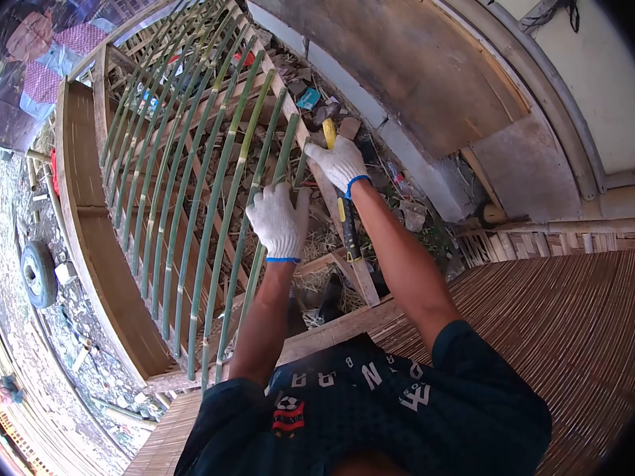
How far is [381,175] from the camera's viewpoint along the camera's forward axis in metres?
1.291

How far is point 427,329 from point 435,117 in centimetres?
84.5

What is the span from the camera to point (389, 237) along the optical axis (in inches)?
14.39

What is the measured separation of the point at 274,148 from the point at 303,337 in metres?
1.047

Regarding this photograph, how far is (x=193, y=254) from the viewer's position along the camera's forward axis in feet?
4.213

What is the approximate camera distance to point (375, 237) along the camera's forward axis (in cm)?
38.4

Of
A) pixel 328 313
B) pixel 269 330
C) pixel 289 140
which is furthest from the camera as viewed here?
pixel 328 313

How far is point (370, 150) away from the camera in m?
1.261

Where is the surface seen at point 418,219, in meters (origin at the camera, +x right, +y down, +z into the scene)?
(0.538, -0.098, 1.218)

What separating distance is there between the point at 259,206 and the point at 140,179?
0.321 meters

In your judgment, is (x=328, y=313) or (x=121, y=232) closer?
(x=121, y=232)

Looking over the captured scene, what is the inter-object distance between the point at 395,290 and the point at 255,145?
1137 millimetres

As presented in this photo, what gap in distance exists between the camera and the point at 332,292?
1.236m

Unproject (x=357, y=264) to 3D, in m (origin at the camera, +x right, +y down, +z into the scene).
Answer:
(0.084, 0.055, 0.503)

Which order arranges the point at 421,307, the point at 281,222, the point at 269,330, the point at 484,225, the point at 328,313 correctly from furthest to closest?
the point at 328,313
the point at 484,225
the point at 281,222
the point at 269,330
the point at 421,307

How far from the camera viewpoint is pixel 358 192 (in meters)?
0.390

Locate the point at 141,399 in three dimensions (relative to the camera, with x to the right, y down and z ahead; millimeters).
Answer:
(-1348, 1278, 1207)

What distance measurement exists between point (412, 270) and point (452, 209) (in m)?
0.912

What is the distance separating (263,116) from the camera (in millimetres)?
1229

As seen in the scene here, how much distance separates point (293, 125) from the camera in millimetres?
466

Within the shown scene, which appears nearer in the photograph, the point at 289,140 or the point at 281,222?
the point at 281,222

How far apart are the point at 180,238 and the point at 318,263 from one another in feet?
2.890

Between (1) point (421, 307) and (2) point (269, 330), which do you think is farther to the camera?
(2) point (269, 330)
